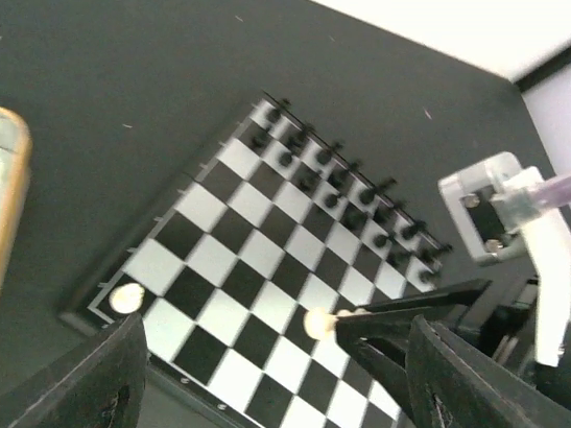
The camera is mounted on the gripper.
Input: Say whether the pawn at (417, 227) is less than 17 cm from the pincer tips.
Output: No.
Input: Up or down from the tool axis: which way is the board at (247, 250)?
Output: Down.
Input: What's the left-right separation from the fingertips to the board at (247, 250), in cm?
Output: Left: 2.7 cm.
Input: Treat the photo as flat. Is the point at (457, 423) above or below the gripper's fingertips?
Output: Below.
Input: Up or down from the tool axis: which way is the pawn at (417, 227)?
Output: Down.
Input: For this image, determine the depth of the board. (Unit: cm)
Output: Around 33.9 cm.
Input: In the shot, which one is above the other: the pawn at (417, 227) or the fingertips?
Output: The pawn at (417, 227).
